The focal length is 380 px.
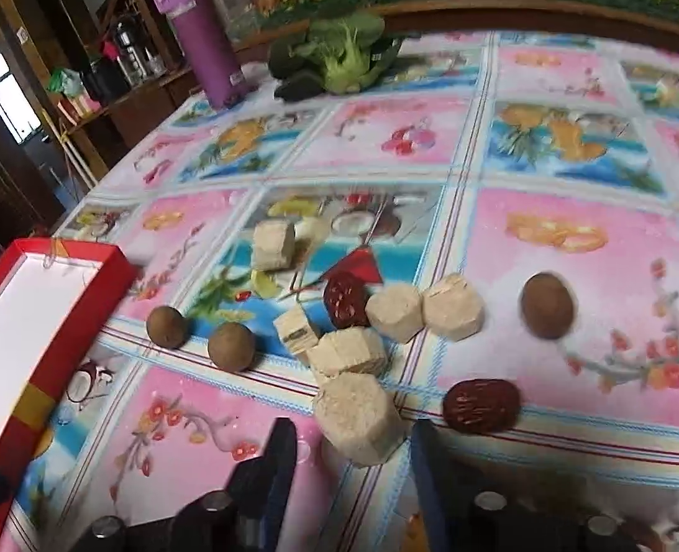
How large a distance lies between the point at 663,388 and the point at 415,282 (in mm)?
119

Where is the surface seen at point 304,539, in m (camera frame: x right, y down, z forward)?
(-0.013, 0.088, 0.107)

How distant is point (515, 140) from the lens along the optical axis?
9.29 inches

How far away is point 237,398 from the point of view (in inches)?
6.14

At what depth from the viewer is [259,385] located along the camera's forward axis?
0.158 metres

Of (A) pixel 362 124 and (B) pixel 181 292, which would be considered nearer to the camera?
(B) pixel 181 292

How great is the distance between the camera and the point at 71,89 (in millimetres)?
1364

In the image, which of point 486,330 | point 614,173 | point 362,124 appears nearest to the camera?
point 486,330

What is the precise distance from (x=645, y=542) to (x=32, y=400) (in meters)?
0.307

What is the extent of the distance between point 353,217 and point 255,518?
0.173 m

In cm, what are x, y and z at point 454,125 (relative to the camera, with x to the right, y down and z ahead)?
(8.5, -11.7, 26.7)

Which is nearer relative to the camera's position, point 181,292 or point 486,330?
point 486,330

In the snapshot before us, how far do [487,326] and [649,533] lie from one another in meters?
0.105

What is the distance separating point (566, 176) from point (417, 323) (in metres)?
0.142

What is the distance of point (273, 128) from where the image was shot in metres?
0.357

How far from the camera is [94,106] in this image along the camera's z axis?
1.417 m

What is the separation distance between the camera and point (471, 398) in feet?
0.377

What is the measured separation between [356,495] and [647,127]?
338 mm

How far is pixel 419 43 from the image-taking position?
43.3cm

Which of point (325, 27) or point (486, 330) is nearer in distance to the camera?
point (486, 330)

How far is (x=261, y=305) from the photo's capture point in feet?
0.626

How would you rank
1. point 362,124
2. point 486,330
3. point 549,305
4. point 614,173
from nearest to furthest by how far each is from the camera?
point 549,305 < point 486,330 < point 614,173 < point 362,124

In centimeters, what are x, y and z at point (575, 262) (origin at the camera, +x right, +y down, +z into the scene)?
(11.0, -1.0, 15.5)
